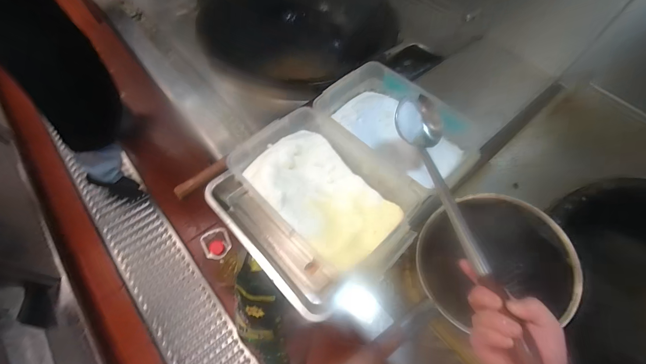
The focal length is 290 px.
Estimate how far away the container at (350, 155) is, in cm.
62.5
